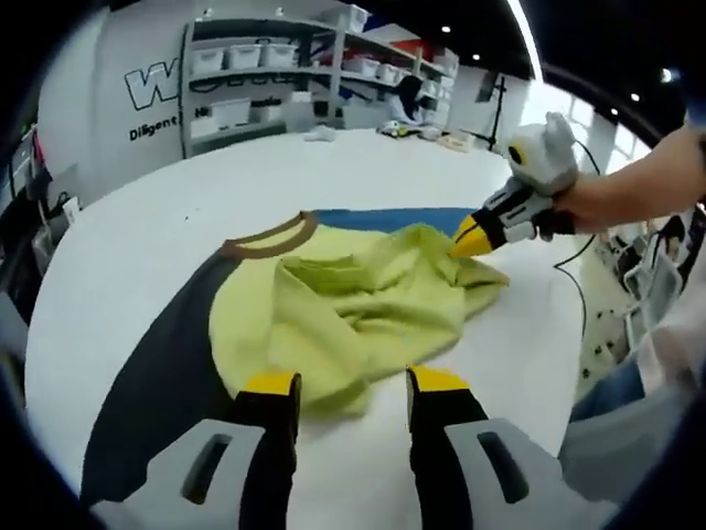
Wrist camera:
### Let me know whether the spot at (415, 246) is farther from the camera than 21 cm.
Yep.

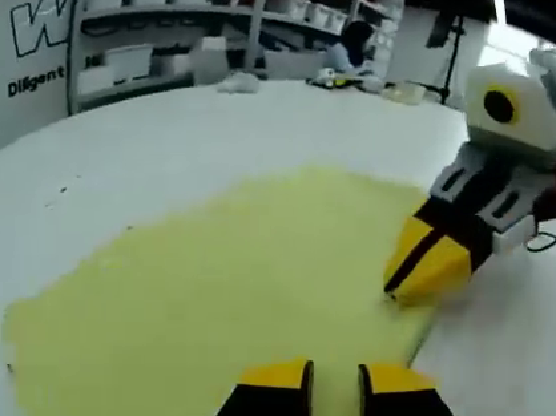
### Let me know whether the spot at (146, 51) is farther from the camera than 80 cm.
Yep.

